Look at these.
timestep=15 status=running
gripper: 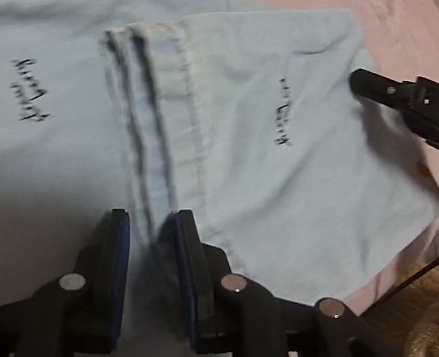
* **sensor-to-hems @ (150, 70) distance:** 125 mm.
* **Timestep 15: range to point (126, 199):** 119 mm.
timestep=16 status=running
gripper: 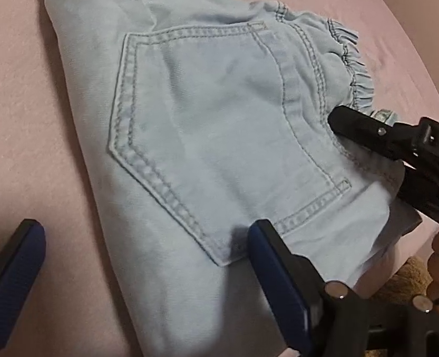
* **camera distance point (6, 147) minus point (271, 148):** -50 mm.
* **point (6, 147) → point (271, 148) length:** 118 mm.
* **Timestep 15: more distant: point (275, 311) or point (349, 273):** Point (349, 273).
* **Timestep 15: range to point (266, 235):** 144 mm.
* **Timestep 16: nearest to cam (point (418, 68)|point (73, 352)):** Point (73, 352).
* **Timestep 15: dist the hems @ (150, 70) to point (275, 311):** 101 mm.
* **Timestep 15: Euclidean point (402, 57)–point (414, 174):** 167 mm.
